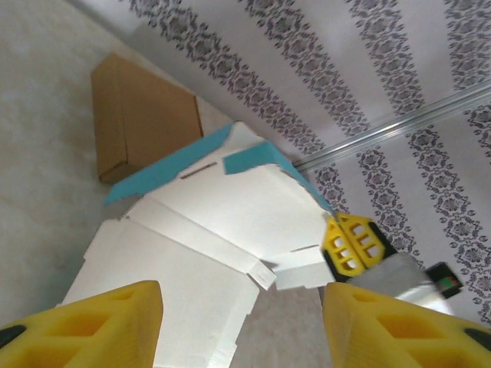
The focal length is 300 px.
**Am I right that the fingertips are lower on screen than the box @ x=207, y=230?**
yes

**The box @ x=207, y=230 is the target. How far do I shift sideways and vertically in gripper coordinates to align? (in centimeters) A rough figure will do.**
4 cm to the left, then 11 cm down

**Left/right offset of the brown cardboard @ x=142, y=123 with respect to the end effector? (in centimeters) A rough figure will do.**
12 cm to the left

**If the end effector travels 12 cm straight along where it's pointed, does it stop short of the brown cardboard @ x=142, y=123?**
yes

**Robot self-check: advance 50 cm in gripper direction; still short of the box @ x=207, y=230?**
no

